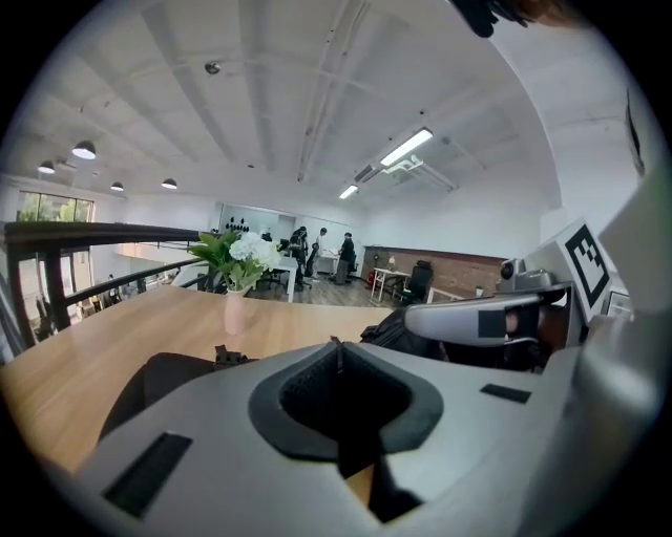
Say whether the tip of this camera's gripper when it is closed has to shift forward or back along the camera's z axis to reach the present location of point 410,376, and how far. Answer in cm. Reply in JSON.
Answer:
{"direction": "back", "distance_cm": 5.0}

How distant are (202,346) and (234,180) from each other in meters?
6.155

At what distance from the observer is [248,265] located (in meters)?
0.354

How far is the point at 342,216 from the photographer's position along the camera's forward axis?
18.632 feet

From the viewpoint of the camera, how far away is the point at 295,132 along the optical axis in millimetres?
2866

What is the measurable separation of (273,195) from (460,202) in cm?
550.6

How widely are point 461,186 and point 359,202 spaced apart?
12.250ft

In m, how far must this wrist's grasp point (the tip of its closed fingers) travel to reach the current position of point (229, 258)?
0.372

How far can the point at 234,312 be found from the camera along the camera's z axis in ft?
1.237

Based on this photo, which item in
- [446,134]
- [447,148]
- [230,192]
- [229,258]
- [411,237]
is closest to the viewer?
[229,258]

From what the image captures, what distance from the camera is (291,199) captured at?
5320mm

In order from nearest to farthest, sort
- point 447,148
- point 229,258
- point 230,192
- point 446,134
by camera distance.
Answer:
point 229,258 < point 446,134 < point 447,148 < point 230,192

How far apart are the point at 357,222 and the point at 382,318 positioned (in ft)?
17.818

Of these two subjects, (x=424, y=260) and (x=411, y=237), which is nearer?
(x=424, y=260)

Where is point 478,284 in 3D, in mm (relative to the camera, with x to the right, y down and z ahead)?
(2429, 315, 2166)

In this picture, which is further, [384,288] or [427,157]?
[384,288]

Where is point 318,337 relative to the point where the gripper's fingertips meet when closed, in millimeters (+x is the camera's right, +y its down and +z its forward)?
(-63, 167, 355)

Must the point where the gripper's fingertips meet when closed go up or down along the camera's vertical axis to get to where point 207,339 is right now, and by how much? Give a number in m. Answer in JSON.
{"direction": "down", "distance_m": 0.136}

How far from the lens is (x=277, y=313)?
22.69 inches

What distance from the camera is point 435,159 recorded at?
96.47 inches

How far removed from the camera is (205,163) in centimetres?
385.1

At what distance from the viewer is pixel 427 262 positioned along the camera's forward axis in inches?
126.19

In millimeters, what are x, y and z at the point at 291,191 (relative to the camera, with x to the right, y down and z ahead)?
(-1618, -2712, 5273)

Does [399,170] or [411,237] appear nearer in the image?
[399,170]

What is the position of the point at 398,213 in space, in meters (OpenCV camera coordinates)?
(1.770, -1.516, 4.213)

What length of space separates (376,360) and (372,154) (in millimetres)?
4151

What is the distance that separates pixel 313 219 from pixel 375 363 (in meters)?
5.776
